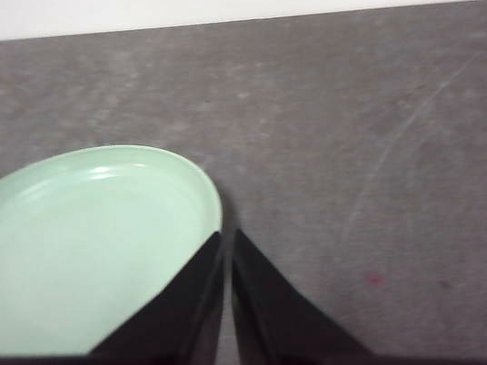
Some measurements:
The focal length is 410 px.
[request] teleop check: sideways distance from claw to the green plate at [74, 246] in centimetres? Just the number. Count left as positive.
[reply] 10.7
[request] How far does the TCP still need to travel forward to reach the level of the green plate at [74, 246] in centimetres? Just the number.
[reply] 13.9
